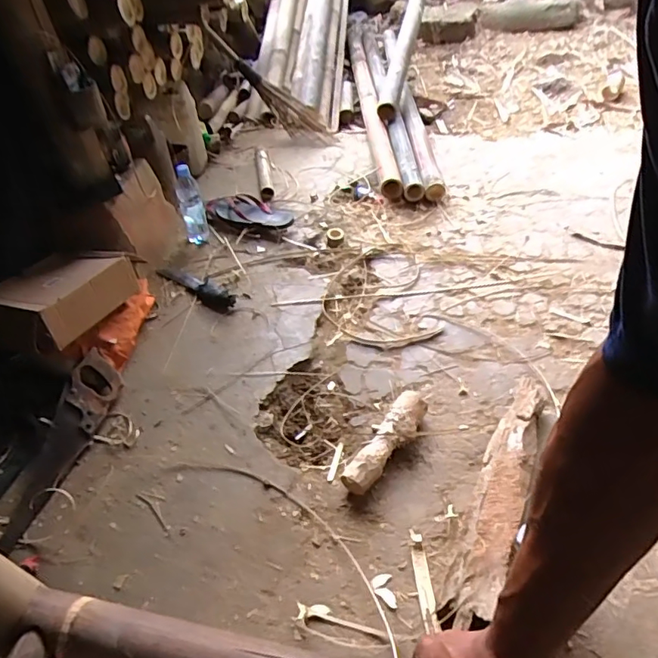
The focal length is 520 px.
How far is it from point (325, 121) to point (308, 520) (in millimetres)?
1637

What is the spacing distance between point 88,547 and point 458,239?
1.246 m

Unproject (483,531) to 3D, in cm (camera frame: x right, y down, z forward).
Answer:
(26.9, 35.2, 91.2)

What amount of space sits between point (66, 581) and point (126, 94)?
3.716 ft

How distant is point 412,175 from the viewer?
5.662 feet

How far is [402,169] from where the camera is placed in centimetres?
172.3

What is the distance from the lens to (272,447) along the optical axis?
110.8 centimetres

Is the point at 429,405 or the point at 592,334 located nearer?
the point at 429,405

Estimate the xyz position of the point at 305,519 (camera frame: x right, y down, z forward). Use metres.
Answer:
(-0.045, 0.361, 0.991)

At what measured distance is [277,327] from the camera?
4.326 feet

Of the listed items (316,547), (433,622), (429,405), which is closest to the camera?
(433,622)

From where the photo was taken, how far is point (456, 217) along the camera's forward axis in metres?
1.664

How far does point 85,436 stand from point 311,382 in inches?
19.64

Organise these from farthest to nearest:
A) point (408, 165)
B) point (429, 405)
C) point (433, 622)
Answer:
point (408, 165), point (429, 405), point (433, 622)

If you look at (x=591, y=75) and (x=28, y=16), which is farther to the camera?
(x=591, y=75)

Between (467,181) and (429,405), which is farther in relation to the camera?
(467,181)

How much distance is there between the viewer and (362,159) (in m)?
1.934

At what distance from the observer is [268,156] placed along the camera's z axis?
73.46 inches

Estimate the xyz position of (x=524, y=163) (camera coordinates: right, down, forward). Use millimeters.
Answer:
(699, -591, 1875)

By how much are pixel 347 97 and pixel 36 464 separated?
6.101 ft

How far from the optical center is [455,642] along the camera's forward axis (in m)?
0.426

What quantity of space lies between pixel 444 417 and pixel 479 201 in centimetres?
87.6

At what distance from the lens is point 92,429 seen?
111.0 cm
